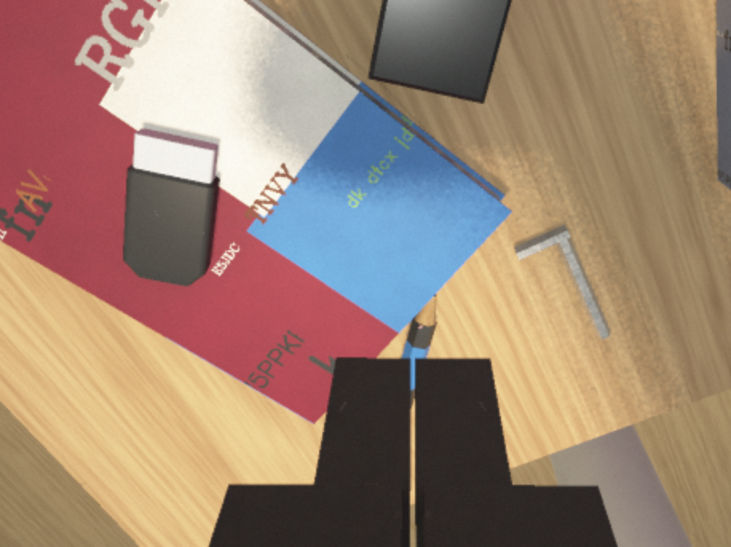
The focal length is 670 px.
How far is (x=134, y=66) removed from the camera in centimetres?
20.6

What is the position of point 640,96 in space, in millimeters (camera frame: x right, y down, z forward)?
(93, -60, 220)

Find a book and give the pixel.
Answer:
(200, 64)

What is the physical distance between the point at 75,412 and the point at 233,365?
0.272ft

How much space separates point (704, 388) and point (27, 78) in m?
0.275

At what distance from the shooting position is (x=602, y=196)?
23.6 cm

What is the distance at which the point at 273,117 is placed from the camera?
0.212 metres

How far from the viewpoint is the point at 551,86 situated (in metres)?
0.220

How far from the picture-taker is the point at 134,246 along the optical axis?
8.72 inches

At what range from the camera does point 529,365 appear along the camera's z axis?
0.271 m

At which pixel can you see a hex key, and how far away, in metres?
(573, 271), 0.245 metres

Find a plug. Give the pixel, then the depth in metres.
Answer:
(169, 208), 0.215 metres

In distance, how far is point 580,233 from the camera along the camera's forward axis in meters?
0.243

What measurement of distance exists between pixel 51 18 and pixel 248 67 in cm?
5.7

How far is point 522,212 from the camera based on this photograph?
0.789 ft

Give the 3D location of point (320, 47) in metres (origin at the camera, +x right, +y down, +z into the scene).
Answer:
(-0.014, -0.073, 0.217)
